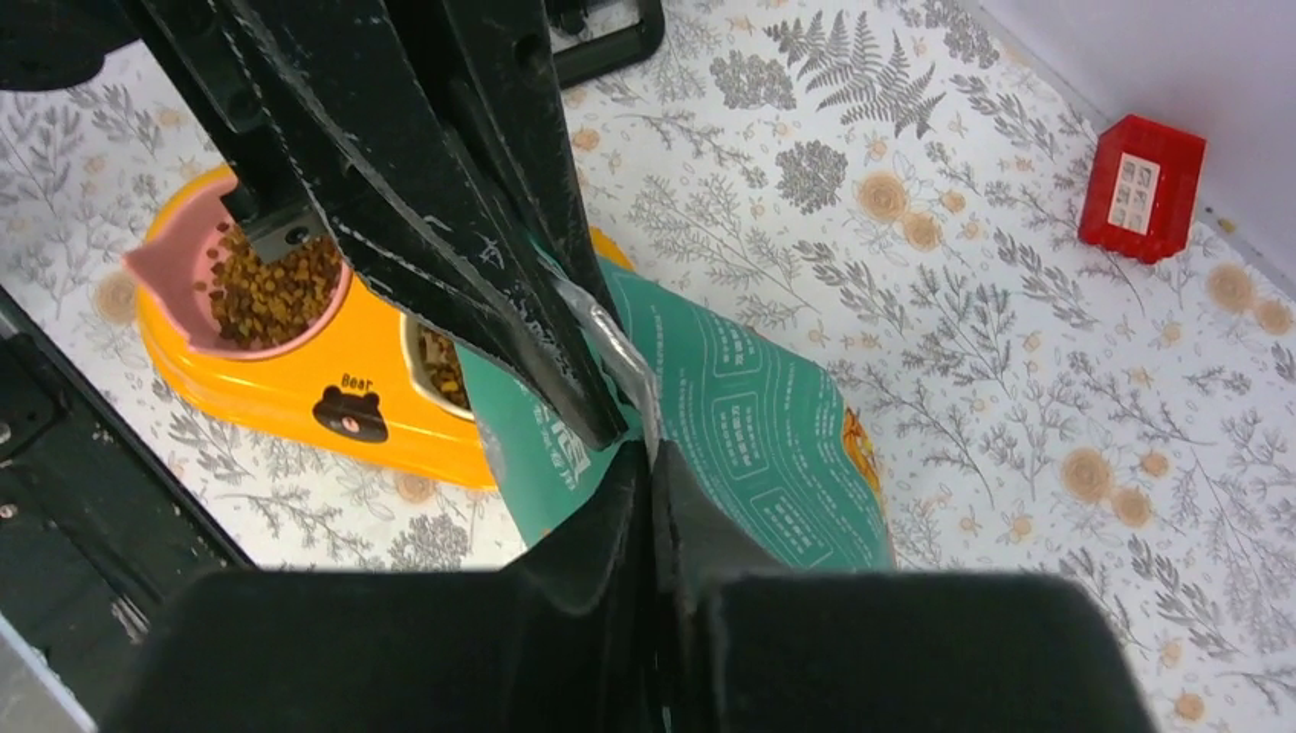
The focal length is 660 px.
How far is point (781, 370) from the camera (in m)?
0.265
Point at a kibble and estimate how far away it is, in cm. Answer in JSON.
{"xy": [272, 297], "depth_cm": 45.1}
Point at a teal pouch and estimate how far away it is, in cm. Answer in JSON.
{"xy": [763, 426], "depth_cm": 25.2}
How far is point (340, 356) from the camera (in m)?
0.437
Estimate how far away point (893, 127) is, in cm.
53.5
